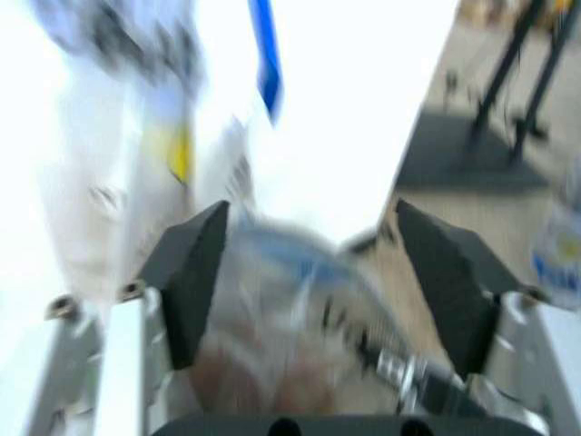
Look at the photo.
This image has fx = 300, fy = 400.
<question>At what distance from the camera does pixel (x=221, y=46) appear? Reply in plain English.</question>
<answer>The picture puts pixel (x=221, y=46) at a depth of 27.3 centimetres.</answer>
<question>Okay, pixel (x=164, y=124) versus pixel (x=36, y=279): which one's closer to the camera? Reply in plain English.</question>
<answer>Out of pixel (x=164, y=124) and pixel (x=36, y=279), closest to the camera is pixel (x=164, y=124).</answer>
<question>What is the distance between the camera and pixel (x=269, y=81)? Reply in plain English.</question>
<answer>The camera is separated from pixel (x=269, y=81) by 29.1 centimetres.</answer>
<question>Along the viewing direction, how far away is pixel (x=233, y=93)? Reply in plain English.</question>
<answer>Relative to the camera, pixel (x=233, y=93) sits at a depth of 28.8 centimetres.</answer>
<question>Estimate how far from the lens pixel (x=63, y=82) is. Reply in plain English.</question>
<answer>Along the camera's viewing axis, pixel (x=63, y=82) is 26.6 centimetres out.</answer>
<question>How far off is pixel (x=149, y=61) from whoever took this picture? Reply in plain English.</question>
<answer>Looking through the camera, pixel (x=149, y=61) is about 28.9 centimetres away.</answer>
